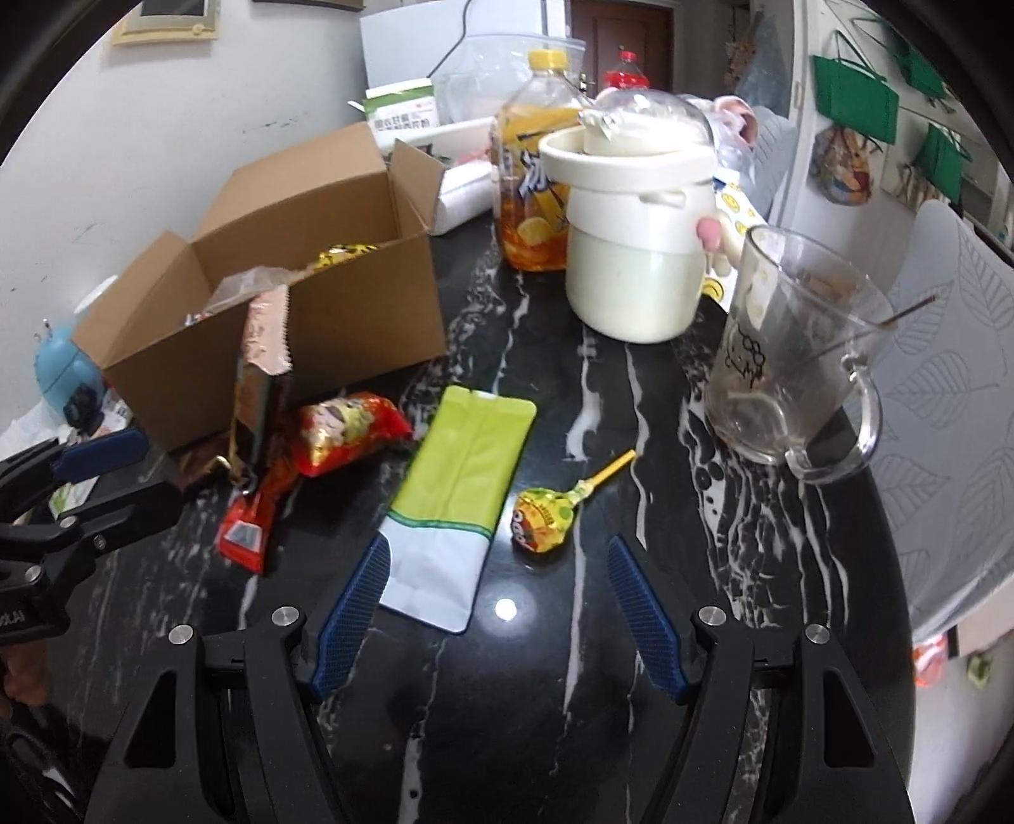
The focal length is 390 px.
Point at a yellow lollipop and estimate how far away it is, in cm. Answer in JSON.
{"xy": [545, 514], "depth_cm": 15.2}
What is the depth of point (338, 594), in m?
0.083
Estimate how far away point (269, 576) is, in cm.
16.1
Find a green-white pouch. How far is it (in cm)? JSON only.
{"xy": [457, 489], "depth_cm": 17.9}
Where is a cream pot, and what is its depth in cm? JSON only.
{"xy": [634, 241], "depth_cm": 18.5}
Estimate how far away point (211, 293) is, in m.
0.334
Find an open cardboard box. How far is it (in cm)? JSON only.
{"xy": [355, 324], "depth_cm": 21.0}
